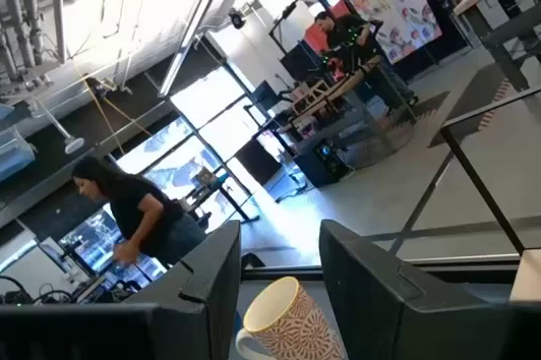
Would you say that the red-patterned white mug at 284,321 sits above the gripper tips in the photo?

no

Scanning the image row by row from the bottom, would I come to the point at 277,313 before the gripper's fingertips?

yes

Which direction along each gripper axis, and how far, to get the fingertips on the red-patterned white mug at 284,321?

1.8 cm right / 21.6 cm down / 19.4 cm forward

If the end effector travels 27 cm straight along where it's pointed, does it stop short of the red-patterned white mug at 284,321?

no

